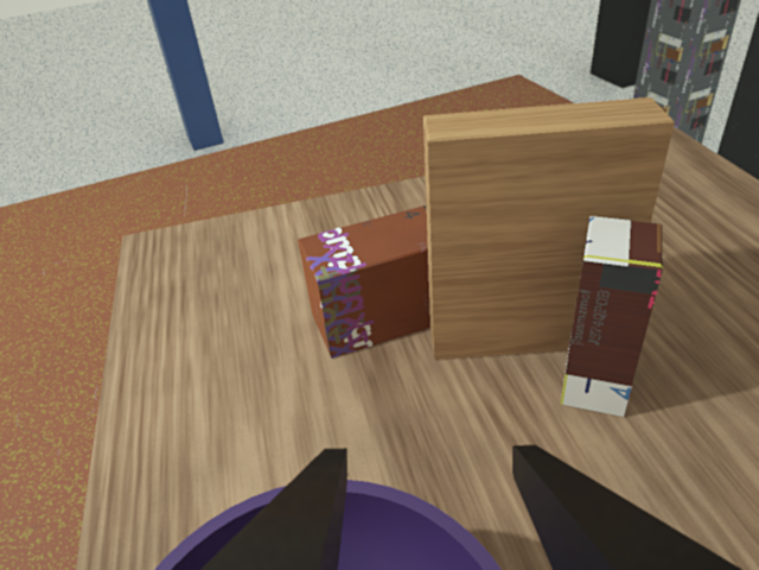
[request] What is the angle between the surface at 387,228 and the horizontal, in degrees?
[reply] 0°.
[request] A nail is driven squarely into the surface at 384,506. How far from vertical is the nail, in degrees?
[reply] 85°.
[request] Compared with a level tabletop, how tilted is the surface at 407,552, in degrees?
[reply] 63°.
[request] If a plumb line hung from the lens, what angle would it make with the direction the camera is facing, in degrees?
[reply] 51°.
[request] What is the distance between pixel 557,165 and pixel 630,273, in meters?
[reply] 0.05 metres.
